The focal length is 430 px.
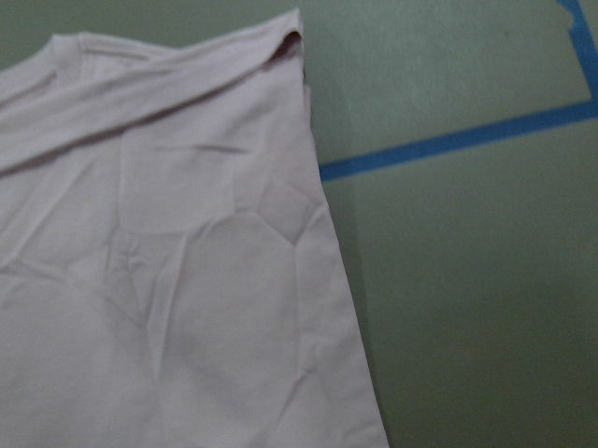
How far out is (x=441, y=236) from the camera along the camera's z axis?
215mm

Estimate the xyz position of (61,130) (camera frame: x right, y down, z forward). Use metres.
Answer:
(-0.144, -0.056, 0.260)

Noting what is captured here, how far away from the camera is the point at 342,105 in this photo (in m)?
0.235

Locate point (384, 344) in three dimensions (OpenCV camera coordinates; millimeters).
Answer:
(41, 60, 210)

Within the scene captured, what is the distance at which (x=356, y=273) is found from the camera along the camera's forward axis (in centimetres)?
21.8

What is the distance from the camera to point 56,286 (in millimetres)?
241

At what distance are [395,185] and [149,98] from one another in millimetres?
150

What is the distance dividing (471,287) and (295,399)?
101 mm

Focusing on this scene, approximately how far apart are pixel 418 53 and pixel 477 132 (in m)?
0.054

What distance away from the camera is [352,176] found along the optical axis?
22.7cm

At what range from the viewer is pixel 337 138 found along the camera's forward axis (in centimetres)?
23.2

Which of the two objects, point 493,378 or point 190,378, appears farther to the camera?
point 190,378

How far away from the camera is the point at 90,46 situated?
26.7cm

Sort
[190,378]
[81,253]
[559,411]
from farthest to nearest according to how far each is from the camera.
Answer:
1. [81,253]
2. [190,378]
3. [559,411]

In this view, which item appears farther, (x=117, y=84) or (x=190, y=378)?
(x=117, y=84)

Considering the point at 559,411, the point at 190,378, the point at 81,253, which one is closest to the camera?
the point at 559,411

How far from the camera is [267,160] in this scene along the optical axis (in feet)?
0.765

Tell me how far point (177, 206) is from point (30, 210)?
9.4 cm

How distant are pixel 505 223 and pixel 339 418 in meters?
0.124

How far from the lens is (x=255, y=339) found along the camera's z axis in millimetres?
220

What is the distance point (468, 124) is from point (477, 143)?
0.43 inches

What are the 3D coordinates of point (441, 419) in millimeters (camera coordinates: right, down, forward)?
(66, 92, 200)

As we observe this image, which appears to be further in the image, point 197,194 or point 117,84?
point 117,84
